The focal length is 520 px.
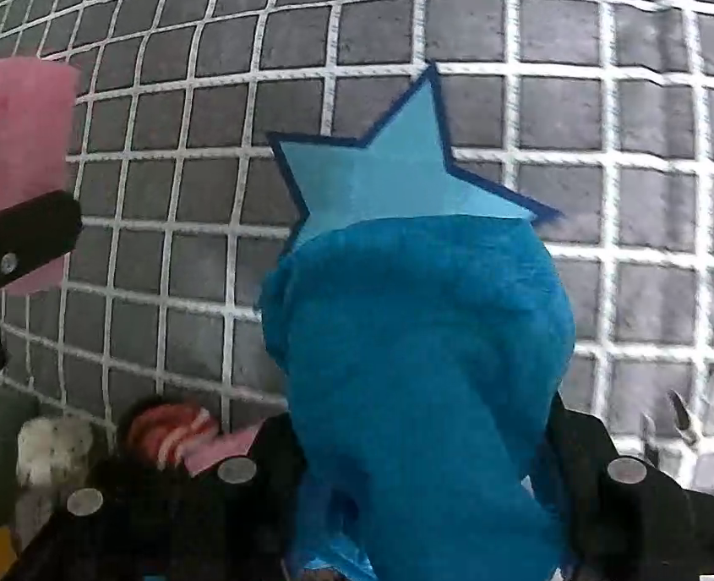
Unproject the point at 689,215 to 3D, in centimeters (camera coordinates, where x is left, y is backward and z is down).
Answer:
(-13.1, -17.5, -2.8)

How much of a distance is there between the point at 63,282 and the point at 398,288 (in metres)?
0.27

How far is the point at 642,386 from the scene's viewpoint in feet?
0.60

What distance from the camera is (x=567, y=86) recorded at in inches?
7.57

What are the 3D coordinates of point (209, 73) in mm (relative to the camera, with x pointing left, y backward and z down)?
(81, -251, -111)

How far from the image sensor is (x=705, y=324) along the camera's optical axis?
0.568ft

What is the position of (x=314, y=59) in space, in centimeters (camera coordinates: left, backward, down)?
(2.3, -23.1, -10.9)

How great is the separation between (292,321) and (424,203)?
127mm

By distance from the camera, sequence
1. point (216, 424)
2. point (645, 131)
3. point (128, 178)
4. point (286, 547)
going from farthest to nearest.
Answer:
point (128, 178) → point (216, 424) → point (645, 131) → point (286, 547)

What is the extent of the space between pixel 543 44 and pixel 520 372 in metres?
0.17

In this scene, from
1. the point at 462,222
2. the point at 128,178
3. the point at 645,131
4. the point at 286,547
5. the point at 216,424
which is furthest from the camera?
the point at 128,178

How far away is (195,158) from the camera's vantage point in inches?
9.99

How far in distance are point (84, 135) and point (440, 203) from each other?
0.749 ft

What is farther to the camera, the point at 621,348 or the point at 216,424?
the point at 216,424

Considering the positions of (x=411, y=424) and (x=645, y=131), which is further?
(x=645, y=131)

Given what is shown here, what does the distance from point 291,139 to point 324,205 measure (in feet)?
0.12

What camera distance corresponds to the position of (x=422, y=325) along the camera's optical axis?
9.1 centimetres

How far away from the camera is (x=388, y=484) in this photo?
78 mm

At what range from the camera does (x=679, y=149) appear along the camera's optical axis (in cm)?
17.6

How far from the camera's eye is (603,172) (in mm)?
188

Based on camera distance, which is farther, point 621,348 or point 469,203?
point 469,203

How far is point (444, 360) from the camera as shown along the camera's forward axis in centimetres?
8.7

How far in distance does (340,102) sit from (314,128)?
0.02m
